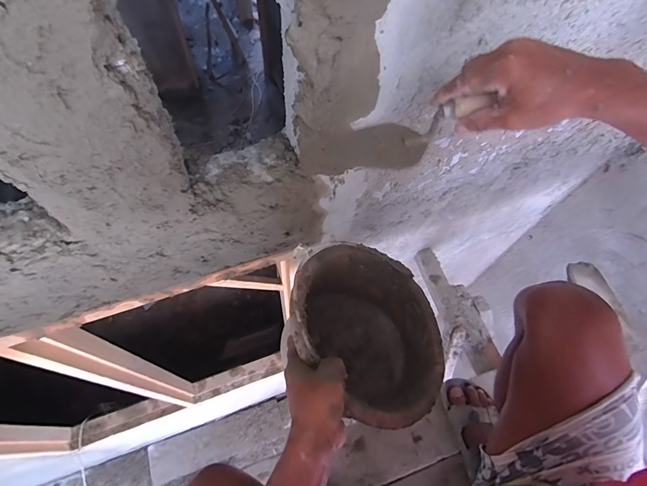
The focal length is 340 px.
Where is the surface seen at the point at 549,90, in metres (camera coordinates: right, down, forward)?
(0.197, -0.133, 0.299)

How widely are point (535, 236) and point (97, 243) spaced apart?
1256 millimetres

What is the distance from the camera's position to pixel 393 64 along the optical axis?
0.39m

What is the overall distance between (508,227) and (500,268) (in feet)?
1.19

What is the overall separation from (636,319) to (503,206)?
49.3 cm

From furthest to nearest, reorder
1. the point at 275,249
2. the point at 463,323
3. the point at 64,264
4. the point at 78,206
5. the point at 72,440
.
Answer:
the point at 72,440 > the point at 463,323 > the point at 275,249 > the point at 64,264 > the point at 78,206

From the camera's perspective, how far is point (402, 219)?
0.76m

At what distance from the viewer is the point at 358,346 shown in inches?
22.07

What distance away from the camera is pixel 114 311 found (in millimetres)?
639

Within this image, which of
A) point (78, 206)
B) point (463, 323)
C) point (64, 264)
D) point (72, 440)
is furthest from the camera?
point (72, 440)

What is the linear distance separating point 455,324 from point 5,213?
0.87 meters

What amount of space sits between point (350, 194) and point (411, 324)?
0.24 m

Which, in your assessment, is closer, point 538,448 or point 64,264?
point 538,448

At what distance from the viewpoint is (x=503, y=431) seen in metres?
0.48

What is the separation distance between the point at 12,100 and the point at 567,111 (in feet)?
1.58

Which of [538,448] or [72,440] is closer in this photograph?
[538,448]

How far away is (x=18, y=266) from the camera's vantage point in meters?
0.46

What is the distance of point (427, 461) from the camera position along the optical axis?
663 millimetres

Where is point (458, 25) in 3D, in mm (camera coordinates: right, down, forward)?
(156, -252, 396)

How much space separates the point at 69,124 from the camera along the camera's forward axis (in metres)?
0.32

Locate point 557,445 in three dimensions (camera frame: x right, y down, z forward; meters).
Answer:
(0.279, 0.241, 0.406)

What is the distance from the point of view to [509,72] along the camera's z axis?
303 mm

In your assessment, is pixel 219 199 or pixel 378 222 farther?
pixel 378 222
